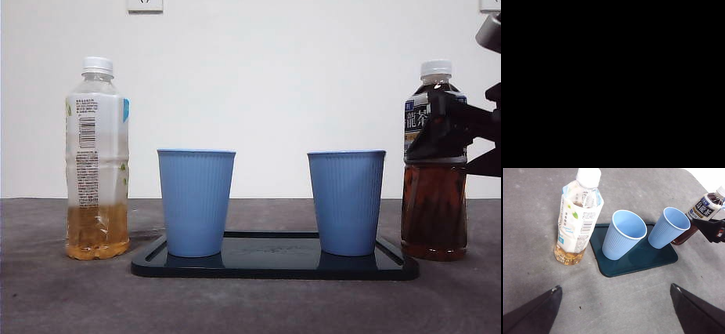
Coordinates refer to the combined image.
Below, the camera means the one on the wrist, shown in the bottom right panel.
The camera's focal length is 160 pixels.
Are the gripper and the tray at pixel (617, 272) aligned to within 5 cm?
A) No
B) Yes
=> A
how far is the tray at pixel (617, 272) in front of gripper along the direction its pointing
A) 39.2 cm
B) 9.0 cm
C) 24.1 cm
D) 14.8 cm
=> C
